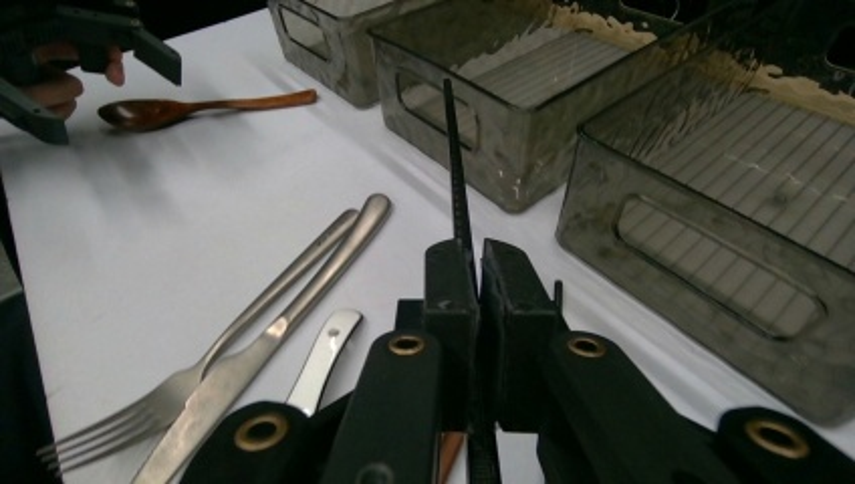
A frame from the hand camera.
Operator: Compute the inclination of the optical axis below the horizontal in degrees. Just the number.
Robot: 48
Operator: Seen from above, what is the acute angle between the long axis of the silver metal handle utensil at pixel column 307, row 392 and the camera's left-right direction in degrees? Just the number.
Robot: 74
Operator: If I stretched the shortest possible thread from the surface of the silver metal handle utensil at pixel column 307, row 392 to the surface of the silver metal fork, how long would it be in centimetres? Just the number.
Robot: 3.7
